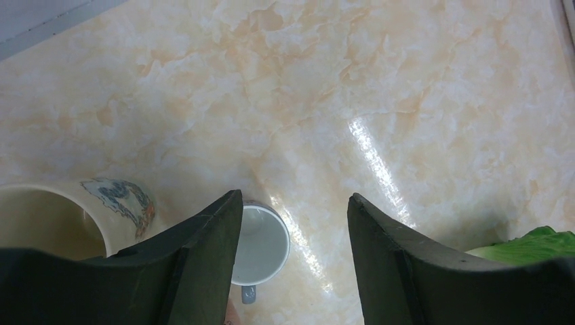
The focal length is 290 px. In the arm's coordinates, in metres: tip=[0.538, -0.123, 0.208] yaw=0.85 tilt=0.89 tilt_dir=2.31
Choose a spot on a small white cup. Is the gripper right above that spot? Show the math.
Small white cup: at (262, 253)
Going straight down, the gripper lands at: (269, 181)
Offset right in the picture: about -0.010 m
Offset up in the picture: about -0.058 m
Picture right, in the arm's axes = (cos(yaw), sin(yaw)) = (cos(0.85), sin(0.85)) = (0.660, 0.751)
Picture up, in the arm's axes = (-sin(yaw), cos(yaw)) = (-0.751, 0.660)
Move = offset right * picture right + offset up * picture up = -0.010 * (0.660, 0.751) + (-0.058) * (-0.751, 0.660) = (0.037, -0.046) m
New position = tip + move = (0.538, -0.123) + (0.037, -0.046) = (0.575, -0.169) m
Length of the move = sqrt(0.037^2 + (-0.046)^2) = 0.059 m
Lined up (within 0.02 m)? 0.059 >= 0.02, so no
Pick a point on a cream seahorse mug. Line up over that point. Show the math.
Cream seahorse mug: at (78, 219)
Going straight down, the gripper lands at: (269, 181)
Offset right in the picture: about -0.189 m
Offset up in the picture: about -0.037 m
Picture right, in the arm's axes = (cos(yaw), sin(yaw)) = (cos(0.85), sin(0.85)) = (0.660, 0.751)
Picture up, in the arm's axes = (-sin(yaw), cos(yaw)) = (-0.751, 0.660)
Move = offset right * picture right + offset up * picture up = -0.189 * (0.660, 0.751) + (-0.037) * (-0.751, 0.660) = (-0.097, -0.166) m
New position = tip + move = (0.538, -0.123) + (-0.097, -0.166) = (0.441, -0.289) m
Length of the move = sqrt((-0.097)^2 + (-0.166)^2) = 0.192 m
Already lined up (within 0.02 m)? 0.192 >= 0.02, so no
